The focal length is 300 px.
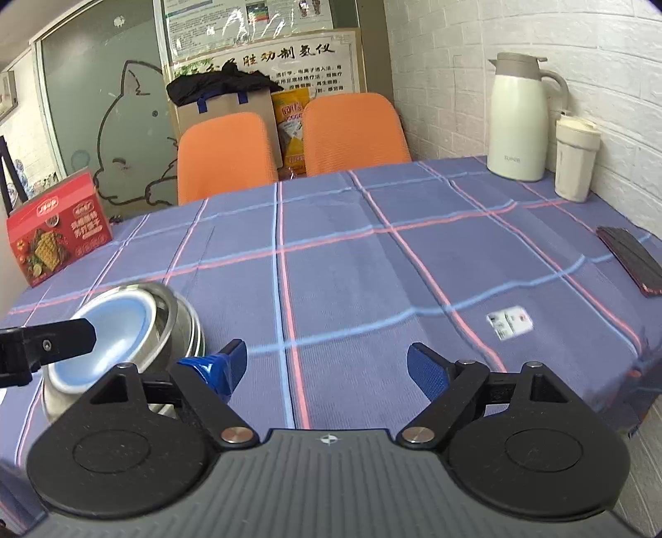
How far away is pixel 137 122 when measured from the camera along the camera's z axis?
122.9 centimetres

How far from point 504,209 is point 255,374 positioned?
0.410 metres

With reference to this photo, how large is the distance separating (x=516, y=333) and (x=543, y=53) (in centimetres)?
61.5

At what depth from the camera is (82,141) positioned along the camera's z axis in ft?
3.898

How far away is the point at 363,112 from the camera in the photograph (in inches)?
38.77

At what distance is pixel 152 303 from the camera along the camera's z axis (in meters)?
0.216

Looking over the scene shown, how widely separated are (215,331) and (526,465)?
0.917ft

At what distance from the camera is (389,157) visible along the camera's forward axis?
102.8 cm

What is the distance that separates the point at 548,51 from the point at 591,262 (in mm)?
474

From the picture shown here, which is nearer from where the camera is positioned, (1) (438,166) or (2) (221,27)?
(1) (438,166)

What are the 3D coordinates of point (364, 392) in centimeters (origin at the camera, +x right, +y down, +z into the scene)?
(2.4, 8.7, 20.6)

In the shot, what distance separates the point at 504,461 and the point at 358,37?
158.2cm

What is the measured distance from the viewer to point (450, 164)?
602 millimetres

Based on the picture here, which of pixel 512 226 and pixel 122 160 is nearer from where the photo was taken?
pixel 512 226

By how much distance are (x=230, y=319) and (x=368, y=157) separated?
88.4cm

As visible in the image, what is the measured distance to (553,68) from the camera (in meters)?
0.401

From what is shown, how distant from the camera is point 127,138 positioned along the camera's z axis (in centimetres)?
125.9

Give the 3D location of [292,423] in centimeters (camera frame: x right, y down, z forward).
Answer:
(-2.6, 10.5, 19.2)

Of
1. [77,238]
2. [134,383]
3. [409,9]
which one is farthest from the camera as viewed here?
[409,9]

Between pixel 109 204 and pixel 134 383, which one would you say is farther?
pixel 109 204

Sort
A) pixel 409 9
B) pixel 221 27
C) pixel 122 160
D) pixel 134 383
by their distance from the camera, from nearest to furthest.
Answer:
pixel 134 383 < pixel 409 9 < pixel 221 27 < pixel 122 160

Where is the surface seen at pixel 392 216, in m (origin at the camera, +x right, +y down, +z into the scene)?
(0.088, -0.075, 0.427)

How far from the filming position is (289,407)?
0.203 m
